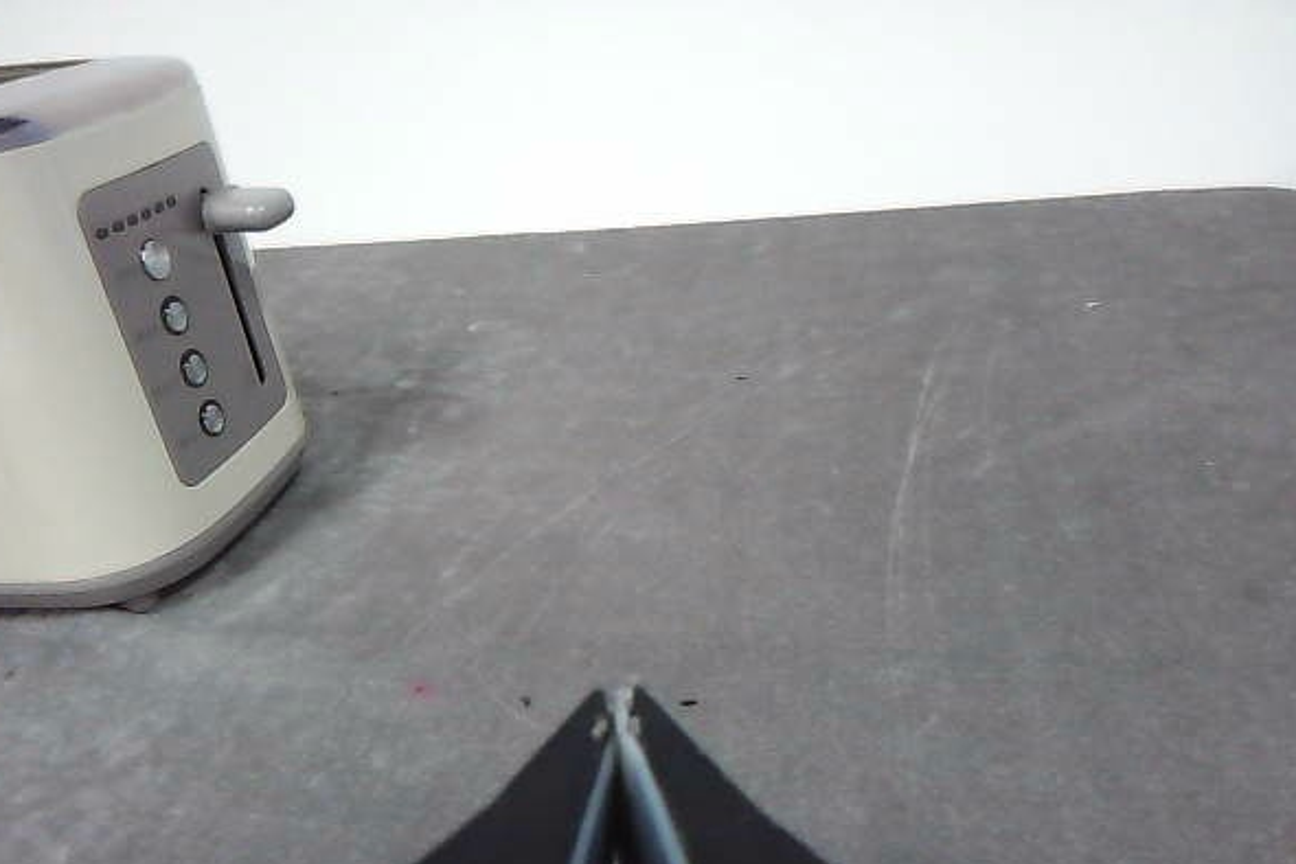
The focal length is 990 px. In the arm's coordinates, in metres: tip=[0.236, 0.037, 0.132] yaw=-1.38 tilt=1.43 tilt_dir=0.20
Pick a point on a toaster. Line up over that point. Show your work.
Toaster: pixel (106, 422)
Where the gripper would land: below the image
Gap right in the image ~ -0.180 m
Gap up in the image ~ 0.224 m
Image right, in the arm's axes = (cos(yaw), sin(yaw)) = (cos(-1.38), sin(-1.38)) = (0.190, -0.982)
Image up, in the arm's axes = (-sin(yaw), cos(yaw)) = (0.982, 0.190)
Move = gap right * image right + gap up * image up = -0.180 * (0.190, -0.982) + 0.224 * (0.982, 0.190) = (0.186, 0.219) m
Goal = tip + move = (0.236, 0.037) + (0.186, 0.219) = (0.422, 0.256) m
Length of the move = sqrt(0.186**2 + 0.219**2) = 0.287 m
Lined up before moving (within 0.02 m)? 0.287 >= 0.02, so no
